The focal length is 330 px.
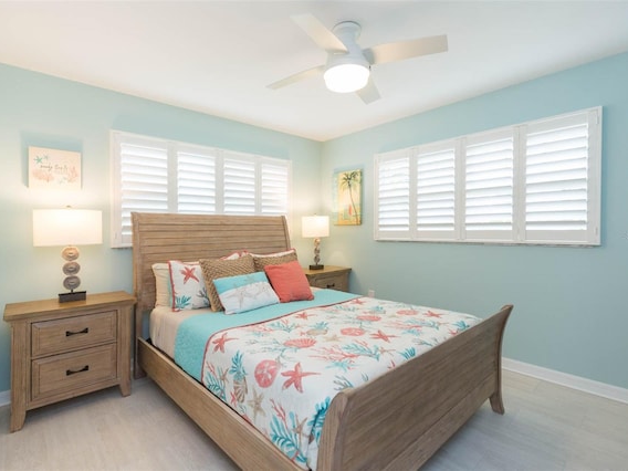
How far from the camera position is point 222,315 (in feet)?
7.91

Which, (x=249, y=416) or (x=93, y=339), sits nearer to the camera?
(x=249, y=416)

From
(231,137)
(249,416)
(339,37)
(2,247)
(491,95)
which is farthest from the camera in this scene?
(231,137)

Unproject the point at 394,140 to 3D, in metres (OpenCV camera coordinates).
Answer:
(0.95, -1.12, 3.90)

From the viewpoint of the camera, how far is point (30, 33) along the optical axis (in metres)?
2.10

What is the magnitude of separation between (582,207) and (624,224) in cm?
28

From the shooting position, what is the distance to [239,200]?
152 inches

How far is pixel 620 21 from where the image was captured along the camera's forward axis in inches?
82.5

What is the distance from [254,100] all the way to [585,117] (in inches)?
111

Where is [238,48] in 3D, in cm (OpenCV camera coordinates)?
(-54, -133, 231)

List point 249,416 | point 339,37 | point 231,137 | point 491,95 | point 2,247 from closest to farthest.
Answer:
point 249,416 → point 339,37 → point 2,247 → point 491,95 → point 231,137

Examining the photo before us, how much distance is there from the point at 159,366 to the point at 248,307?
78 centimetres

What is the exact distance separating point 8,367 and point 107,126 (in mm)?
2115

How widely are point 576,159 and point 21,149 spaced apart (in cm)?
440

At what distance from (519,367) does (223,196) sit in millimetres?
3398

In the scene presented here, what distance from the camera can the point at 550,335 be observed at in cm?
284

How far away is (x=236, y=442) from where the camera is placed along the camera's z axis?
1.62 metres

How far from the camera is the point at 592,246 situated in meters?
2.60

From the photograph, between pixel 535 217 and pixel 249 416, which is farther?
pixel 535 217

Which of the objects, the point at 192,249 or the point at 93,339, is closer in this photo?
the point at 93,339

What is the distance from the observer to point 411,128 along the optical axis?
373 cm

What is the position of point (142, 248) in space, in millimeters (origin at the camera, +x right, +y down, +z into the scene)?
(-1575, 116, 2957)

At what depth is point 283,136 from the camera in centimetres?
432
